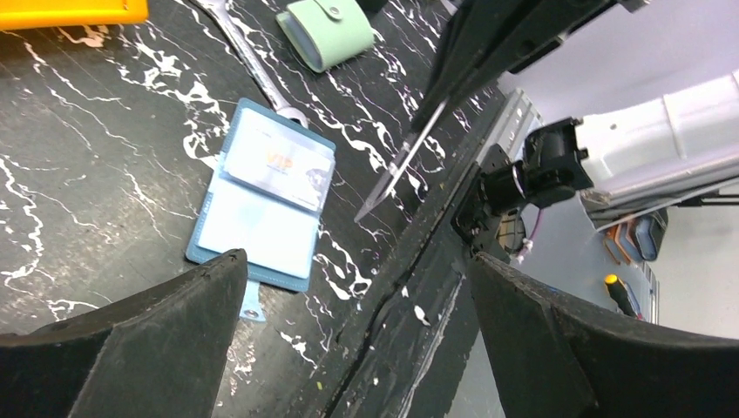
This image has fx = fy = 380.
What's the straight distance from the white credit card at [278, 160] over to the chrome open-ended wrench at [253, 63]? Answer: 113 mm
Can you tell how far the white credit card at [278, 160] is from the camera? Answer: 337 mm
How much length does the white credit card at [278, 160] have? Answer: 93 mm
